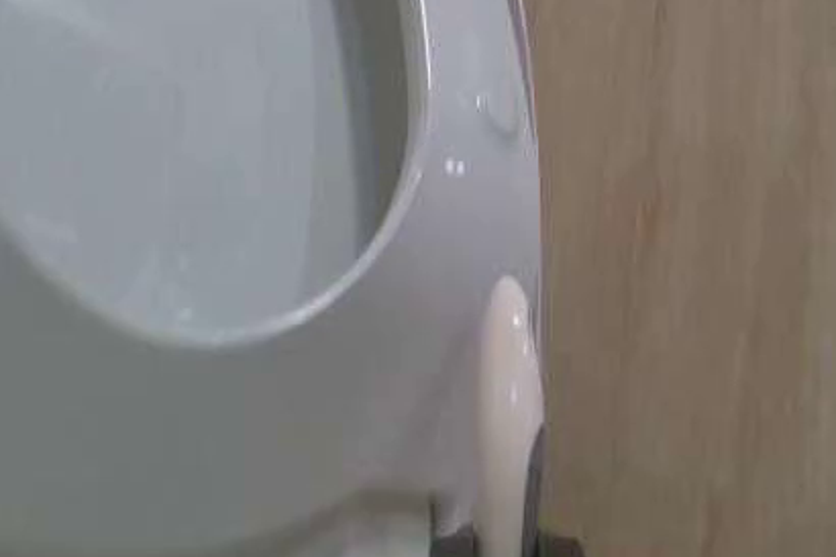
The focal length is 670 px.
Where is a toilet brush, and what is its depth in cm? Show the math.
Position in the image: (502, 443)
Opposite edges: (477, 453), (542, 454)
Size in the image = √((542 − 477)² + (454 − 453)²) = 65 px
Physical size ≈ 2.0 cm
Distance = focal length × physical size ÷ size in the image = 670 × 2.0 ÷ 65 = 20.6 cm
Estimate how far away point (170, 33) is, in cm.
32.1
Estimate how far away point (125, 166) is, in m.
0.298
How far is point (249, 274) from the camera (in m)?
0.328
